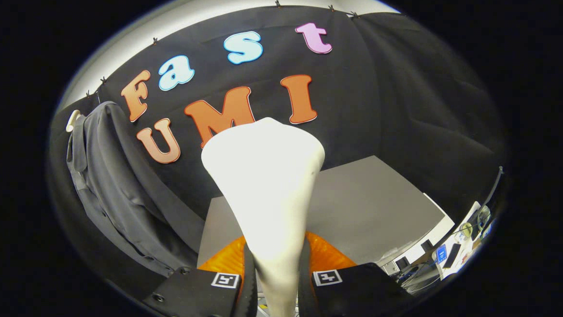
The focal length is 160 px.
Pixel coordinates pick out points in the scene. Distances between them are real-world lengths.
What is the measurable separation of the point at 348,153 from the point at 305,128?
1.296 feet

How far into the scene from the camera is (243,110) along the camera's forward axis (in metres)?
0.81

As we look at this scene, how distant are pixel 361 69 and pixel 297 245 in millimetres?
1189

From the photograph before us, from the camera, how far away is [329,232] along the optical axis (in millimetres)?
289

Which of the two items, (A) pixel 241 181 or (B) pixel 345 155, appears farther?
(B) pixel 345 155

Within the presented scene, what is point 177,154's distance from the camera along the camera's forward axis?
2.676 ft

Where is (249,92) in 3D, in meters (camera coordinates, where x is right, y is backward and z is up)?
(-0.172, -0.769, 0.420)

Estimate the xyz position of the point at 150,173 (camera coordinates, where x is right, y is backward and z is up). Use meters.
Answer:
(-0.278, -0.240, -0.031)

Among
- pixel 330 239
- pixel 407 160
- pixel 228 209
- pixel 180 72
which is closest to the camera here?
pixel 330 239

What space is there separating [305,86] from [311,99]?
0.333ft

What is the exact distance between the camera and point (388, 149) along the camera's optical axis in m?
1.00

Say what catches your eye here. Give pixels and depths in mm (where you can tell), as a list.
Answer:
- grey table [374,206]: 309 mm
- dark grey shirt [113,187]
- cluttered desk [461,245]
- white garment steamer [268,192]: 100 mm
- white hanger [73,120]
- black cloth wall [398,109]: 783 mm

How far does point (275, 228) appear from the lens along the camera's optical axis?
0.10m

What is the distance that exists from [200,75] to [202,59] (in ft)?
0.39

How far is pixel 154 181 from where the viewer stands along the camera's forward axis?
9.68 inches

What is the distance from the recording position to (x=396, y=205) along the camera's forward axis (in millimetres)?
281

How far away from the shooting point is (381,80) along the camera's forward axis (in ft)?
2.56

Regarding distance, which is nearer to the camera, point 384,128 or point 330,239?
point 330,239
